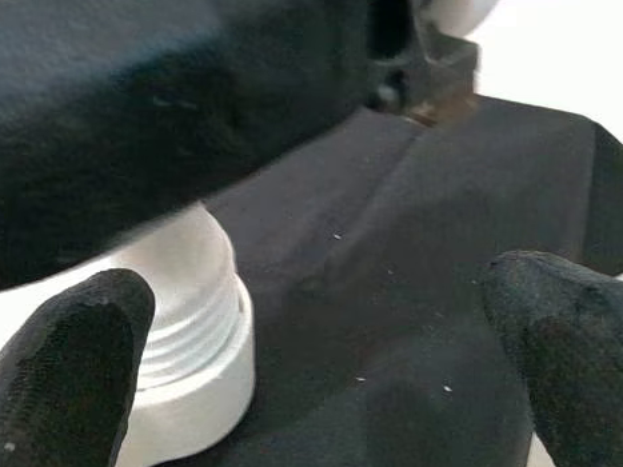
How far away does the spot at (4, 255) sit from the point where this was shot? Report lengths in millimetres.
65
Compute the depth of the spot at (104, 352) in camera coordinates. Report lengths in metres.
0.078
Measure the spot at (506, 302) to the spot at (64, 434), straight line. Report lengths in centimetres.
7.0
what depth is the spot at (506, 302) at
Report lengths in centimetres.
9.4
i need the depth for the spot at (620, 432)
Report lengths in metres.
0.068
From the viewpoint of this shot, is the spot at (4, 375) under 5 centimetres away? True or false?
False
